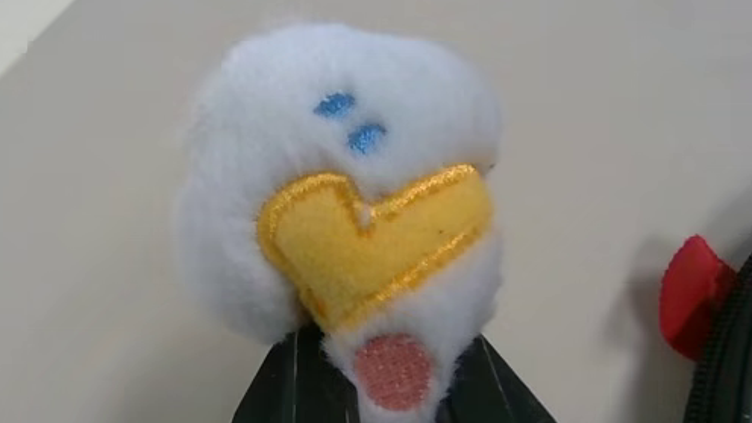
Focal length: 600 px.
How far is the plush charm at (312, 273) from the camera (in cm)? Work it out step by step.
True size: about 4.2 cm
Edges: (181, 254), (493, 299)
Apparent size = sqrt((493 - 181)^2 + (299 - 254)^2) = 315 px
Distance = focal length * true size / apparent size = 600 * 4.2 / 315 = 8.0 cm
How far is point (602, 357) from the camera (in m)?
0.141
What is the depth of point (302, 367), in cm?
7.4
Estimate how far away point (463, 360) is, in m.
0.076
